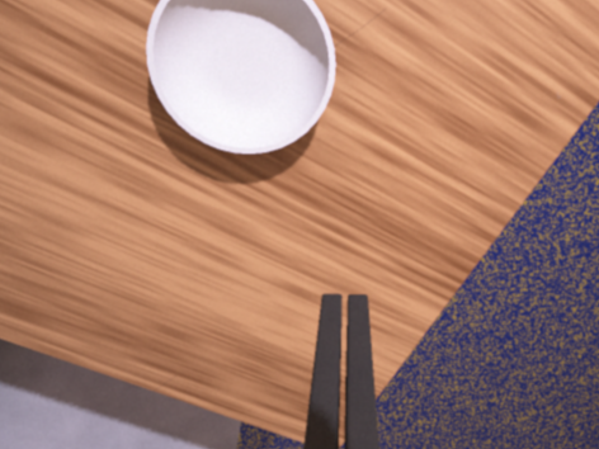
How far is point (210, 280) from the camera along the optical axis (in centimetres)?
30.3

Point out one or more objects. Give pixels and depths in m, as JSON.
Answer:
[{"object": "bowl", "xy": [240, 57], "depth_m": 0.241}]

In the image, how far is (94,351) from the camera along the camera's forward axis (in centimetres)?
32.6

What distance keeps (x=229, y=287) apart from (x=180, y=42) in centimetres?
15.2

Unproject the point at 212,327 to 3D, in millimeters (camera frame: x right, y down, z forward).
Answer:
(-57, 69, 318)

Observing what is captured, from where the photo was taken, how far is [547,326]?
1.355 metres

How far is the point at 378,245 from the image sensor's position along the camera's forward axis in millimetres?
291

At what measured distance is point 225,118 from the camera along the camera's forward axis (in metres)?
0.251

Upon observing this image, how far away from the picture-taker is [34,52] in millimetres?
248

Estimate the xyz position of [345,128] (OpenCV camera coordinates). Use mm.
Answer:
(28, -57, 260)

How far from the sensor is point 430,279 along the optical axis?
301mm

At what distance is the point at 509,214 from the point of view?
28.0cm
